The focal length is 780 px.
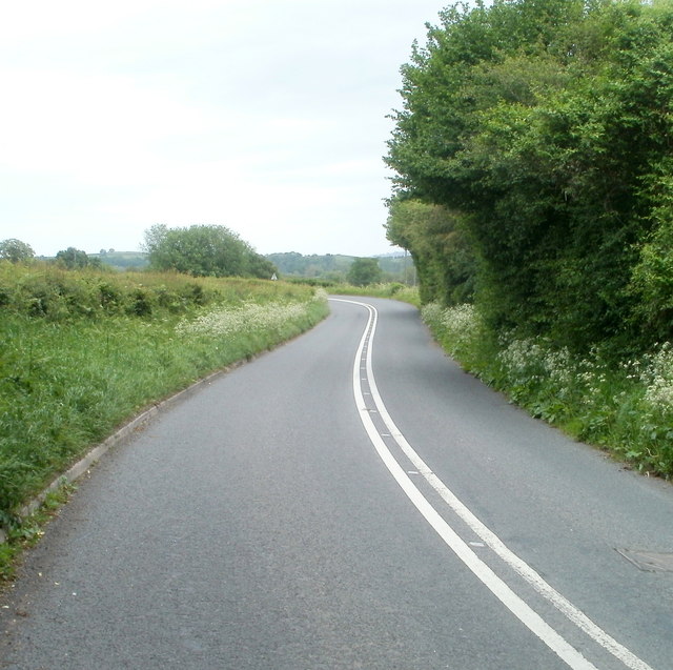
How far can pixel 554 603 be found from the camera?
17.3 ft

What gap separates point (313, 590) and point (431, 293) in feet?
151

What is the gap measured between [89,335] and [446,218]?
17040 millimetres

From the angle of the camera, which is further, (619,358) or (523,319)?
(523,319)

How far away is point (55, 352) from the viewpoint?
13.0m

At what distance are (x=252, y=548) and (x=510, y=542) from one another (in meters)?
2.15

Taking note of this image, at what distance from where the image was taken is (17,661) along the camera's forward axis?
434 cm

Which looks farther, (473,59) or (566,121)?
(473,59)

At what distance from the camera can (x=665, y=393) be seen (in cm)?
1012

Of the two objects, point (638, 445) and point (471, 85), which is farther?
point (471, 85)

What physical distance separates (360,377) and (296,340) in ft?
42.9

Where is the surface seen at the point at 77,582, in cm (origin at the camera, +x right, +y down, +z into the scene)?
(-181, 173, 548)

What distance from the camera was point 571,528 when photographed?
23.0 ft

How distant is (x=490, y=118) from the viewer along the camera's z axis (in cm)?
1759

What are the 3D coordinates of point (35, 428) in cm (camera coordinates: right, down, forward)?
(-314, 98, 817)

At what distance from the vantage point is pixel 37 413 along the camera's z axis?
8.66 m

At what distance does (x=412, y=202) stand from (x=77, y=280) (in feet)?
60.2

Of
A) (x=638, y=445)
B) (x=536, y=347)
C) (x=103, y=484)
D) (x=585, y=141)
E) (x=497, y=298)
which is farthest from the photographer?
(x=497, y=298)

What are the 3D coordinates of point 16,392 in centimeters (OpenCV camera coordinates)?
(-382, 69, 934)

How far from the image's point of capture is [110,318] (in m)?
22.3

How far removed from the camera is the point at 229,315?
26.9 metres

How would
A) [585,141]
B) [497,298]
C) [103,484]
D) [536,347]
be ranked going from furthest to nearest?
[497,298] → [536,347] → [585,141] → [103,484]

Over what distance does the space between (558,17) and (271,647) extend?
744 inches
